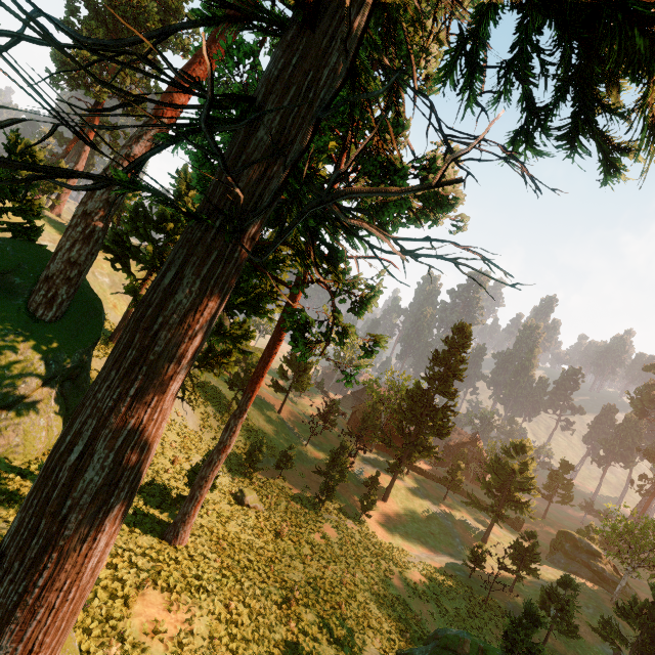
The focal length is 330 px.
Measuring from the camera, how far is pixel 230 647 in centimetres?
1101

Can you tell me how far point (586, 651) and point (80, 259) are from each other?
47057mm

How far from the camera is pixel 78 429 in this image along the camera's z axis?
5656 millimetres

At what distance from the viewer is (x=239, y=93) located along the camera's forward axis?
19.5 feet

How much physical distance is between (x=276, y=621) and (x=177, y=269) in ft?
49.0

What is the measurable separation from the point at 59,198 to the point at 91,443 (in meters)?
50.1

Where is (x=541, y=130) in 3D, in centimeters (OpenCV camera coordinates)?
(617, -567, 943)

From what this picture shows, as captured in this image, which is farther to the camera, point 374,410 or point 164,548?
point 374,410

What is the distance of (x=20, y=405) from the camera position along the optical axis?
45.9 feet

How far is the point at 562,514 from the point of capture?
7000cm

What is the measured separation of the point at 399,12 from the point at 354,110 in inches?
86.6

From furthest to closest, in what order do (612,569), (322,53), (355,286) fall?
1. (612,569)
2. (355,286)
3. (322,53)

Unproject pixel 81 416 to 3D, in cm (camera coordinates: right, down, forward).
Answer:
(-429, 154, 571)

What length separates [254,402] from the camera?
140 ft

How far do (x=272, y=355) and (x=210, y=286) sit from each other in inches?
343

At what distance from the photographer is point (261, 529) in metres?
20.3

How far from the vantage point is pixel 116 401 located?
5.71 meters

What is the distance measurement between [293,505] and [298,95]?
94.3 feet

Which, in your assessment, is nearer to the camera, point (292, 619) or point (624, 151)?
point (624, 151)

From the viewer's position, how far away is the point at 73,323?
1703 cm

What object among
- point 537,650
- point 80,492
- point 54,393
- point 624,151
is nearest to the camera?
point 80,492

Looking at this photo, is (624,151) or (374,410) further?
(374,410)

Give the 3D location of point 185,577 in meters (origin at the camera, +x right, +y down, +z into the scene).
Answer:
(-5.41, 9.56, 12.51)
